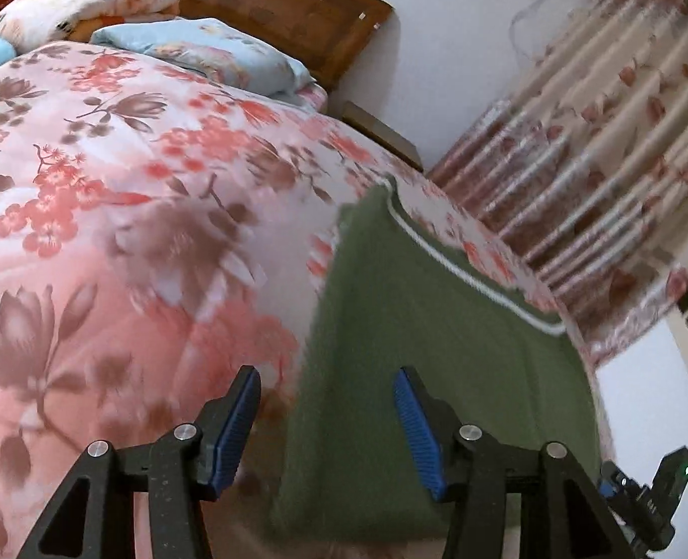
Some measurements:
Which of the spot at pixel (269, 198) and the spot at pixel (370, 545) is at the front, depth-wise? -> spot at pixel (370, 545)
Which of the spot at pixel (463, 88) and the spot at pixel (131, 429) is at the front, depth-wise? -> spot at pixel (131, 429)
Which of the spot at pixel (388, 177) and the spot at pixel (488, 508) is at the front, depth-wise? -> spot at pixel (488, 508)
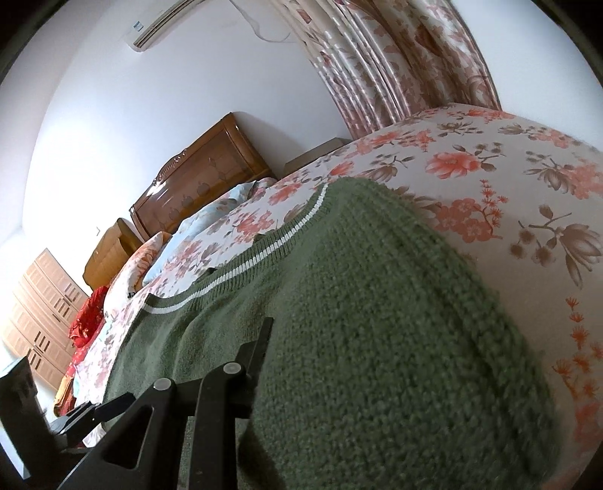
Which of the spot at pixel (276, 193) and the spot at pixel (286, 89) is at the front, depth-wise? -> spot at pixel (276, 193)
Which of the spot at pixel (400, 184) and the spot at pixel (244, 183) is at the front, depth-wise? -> spot at pixel (400, 184)
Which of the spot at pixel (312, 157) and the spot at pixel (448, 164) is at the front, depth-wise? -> spot at pixel (448, 164)
